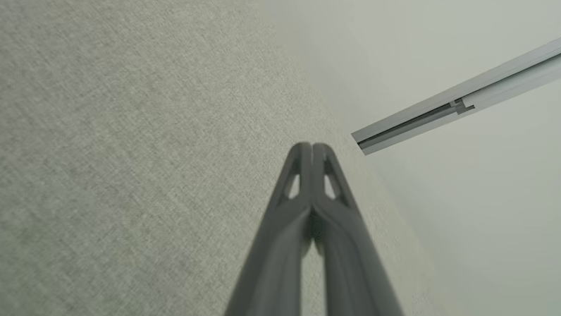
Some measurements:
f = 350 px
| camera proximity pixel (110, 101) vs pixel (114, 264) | Pixel (114, 264). |
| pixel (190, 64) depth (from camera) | 0.24 m. |
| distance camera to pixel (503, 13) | 0.55 m. |
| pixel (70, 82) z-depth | 0.17 m. |
